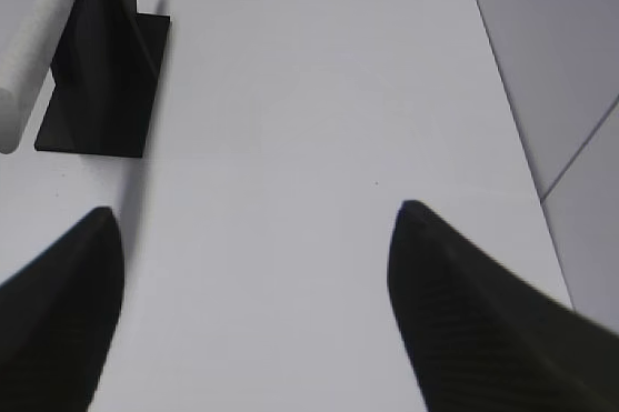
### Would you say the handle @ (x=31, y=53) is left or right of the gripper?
left

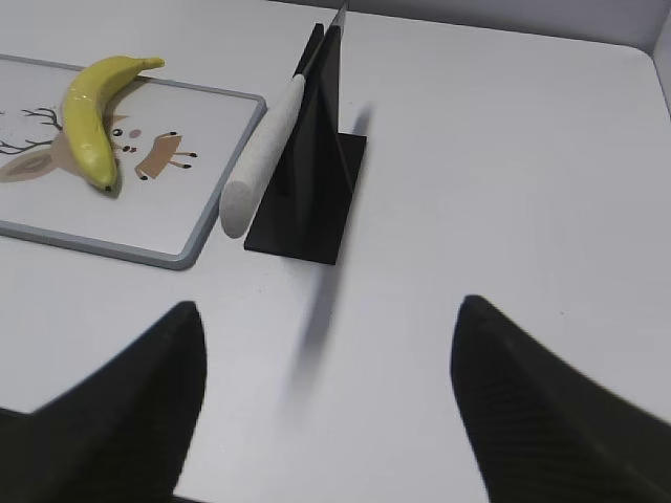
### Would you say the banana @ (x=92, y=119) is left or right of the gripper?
left

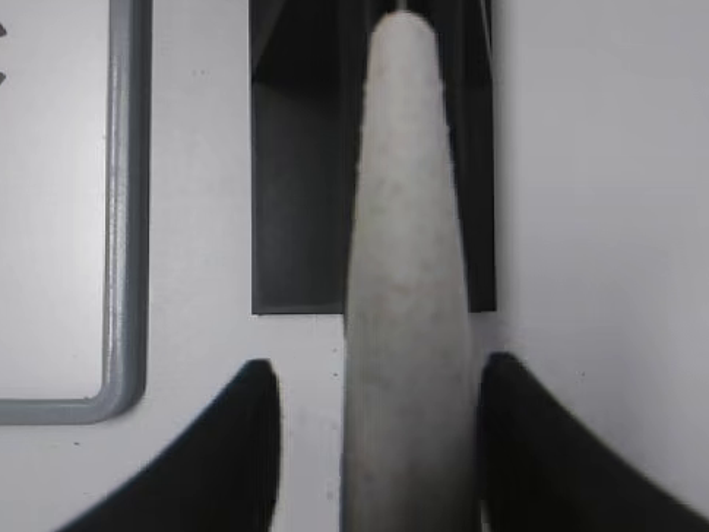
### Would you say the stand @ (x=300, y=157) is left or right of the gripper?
left

